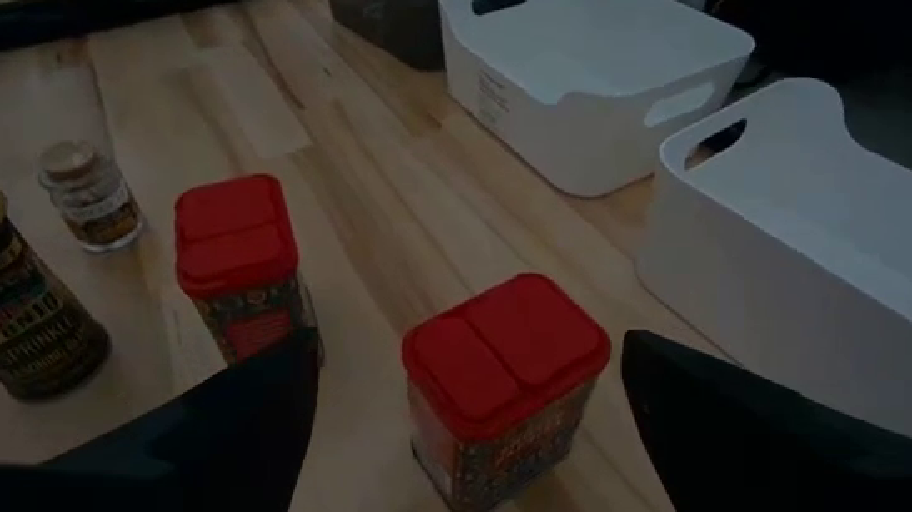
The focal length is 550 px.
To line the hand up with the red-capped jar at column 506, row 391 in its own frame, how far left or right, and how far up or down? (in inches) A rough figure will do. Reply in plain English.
In gripper coordinates, pointing the fingers straight at the red-capped jar at column 506, row 391 calls for a shift of 1in to the right and 2in down.

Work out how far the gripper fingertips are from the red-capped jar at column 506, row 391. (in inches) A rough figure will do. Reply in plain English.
From the end effector fingertips to the red-capped jar at column 506, row 391 it is 3in.

